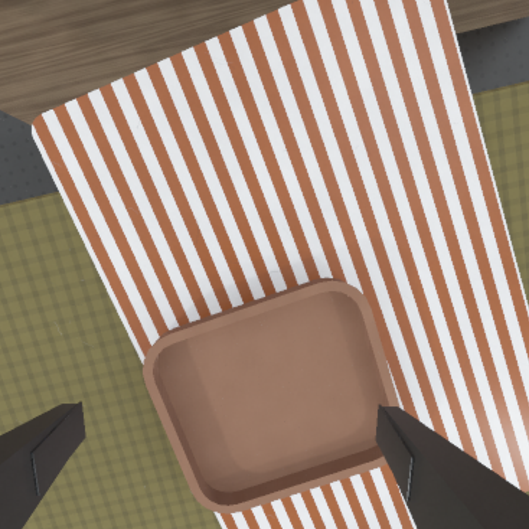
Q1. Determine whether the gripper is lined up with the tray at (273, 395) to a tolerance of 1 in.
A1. no

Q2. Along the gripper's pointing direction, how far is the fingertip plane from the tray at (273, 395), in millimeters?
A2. 131

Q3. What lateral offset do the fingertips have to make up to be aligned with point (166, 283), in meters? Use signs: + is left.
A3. +0.053

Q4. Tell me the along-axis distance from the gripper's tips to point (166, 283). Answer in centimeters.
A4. 13.5

